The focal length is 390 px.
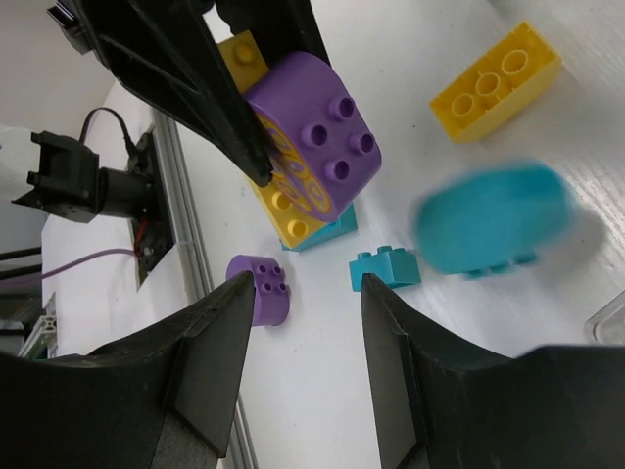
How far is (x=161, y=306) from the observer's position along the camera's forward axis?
1.569 feet

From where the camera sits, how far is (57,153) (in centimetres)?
42.1

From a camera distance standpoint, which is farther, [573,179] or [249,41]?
[573,179]

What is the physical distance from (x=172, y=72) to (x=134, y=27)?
0.071 ft

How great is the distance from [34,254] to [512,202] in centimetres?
170.7

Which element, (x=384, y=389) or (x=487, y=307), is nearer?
(x=384, y=389)

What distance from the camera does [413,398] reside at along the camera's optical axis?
0.06 metres

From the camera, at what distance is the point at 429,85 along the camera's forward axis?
253mm

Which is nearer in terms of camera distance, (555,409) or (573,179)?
(555,409)

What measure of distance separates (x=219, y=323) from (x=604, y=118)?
0.20 m

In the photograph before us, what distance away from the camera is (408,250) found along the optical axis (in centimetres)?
25.1

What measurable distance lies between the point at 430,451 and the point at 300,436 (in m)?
0.27

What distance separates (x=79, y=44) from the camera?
0.14 m

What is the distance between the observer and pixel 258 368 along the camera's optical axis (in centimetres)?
34.3

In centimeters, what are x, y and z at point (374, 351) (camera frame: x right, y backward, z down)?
(1.8, -11.1, 3.4)

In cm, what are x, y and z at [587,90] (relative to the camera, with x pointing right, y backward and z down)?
(14.0, -18.9, -7.3)

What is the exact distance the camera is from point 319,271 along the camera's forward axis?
0.30 m
